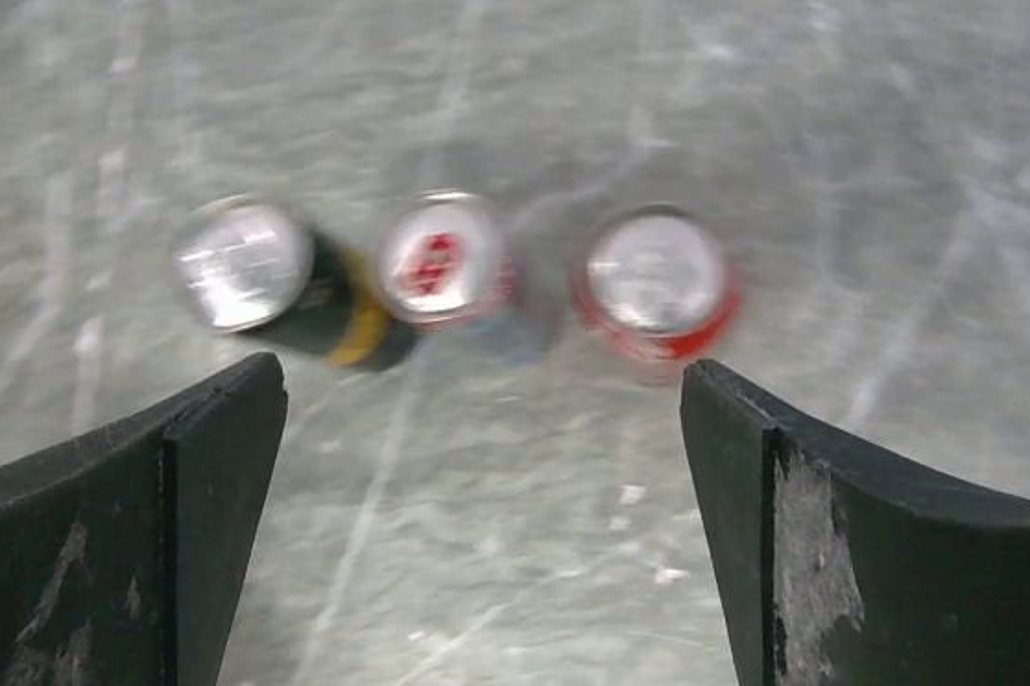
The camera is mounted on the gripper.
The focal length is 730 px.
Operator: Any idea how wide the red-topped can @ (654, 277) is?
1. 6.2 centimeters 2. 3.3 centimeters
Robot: 1
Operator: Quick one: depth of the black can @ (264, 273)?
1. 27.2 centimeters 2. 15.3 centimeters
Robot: 1
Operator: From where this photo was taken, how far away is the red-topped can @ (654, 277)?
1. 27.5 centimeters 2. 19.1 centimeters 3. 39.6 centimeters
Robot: 1
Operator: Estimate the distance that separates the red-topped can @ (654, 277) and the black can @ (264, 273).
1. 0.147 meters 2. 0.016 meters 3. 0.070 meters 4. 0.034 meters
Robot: 1
